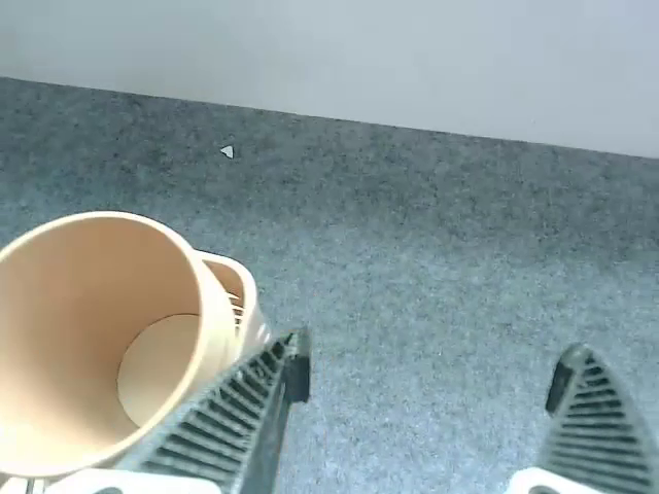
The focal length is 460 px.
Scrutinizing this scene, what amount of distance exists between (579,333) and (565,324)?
0.011 m

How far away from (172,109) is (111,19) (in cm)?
8.0

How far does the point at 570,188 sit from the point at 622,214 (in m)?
0.043

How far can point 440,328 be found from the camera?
326 millimetres

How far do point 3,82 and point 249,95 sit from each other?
0.218 m

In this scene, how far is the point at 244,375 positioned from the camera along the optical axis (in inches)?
4.02

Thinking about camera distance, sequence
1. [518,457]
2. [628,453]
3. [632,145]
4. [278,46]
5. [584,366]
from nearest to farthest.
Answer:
1. [628,453]
2. [584,366]
3. [518,457]
4. [278,46]
5. [632,145]

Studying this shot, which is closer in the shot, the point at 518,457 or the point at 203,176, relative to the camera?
the point at 518,457

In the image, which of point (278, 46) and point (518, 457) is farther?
point (278, 46)

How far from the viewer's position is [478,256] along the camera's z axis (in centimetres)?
34.7

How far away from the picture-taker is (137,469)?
0.251ft

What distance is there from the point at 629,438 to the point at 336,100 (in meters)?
0.330

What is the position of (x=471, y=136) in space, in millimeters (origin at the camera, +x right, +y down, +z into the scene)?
(108, -93, 388)

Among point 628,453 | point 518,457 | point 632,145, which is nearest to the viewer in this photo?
point 628,453

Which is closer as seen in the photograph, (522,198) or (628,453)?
(628,453)

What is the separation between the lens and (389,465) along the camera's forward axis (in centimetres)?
29.0

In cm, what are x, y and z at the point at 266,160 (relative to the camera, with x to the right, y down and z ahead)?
(-6.1, -7.1, 37.4)

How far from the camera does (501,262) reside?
0.346m

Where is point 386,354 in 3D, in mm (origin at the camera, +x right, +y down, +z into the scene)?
(31, 73, 317)

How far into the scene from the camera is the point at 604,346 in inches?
12.77

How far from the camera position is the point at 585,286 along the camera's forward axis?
0.341 m

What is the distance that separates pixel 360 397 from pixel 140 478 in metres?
0.242

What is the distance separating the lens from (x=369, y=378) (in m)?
0.310
